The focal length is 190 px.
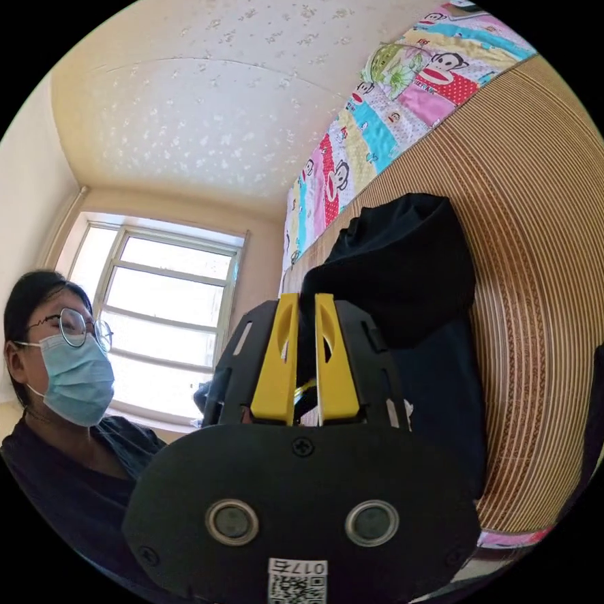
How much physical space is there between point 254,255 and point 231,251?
39.5cm

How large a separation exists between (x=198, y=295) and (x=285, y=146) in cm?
170.1

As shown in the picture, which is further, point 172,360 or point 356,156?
point 172,360

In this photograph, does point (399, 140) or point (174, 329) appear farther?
point (174, 329)

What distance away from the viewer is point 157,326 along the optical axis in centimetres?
163.4

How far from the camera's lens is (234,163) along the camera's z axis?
135.9cm

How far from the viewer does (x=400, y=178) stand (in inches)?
17.91

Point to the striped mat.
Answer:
(555, 238)

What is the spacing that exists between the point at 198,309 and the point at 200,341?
348 millimetres

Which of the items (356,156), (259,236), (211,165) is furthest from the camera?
(259,236)

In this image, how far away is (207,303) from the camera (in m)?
1.918

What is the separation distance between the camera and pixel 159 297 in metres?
1.700

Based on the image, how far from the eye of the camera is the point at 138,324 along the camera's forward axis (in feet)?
5.042

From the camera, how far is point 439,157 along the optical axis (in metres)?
0.321

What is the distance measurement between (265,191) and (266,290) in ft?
3.377

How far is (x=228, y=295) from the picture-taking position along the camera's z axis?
1937mm

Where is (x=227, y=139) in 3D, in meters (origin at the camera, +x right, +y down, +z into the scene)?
(-0.608, -1.317, 1.111)

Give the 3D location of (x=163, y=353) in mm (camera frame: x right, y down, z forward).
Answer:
(-1444, 541, 1603)
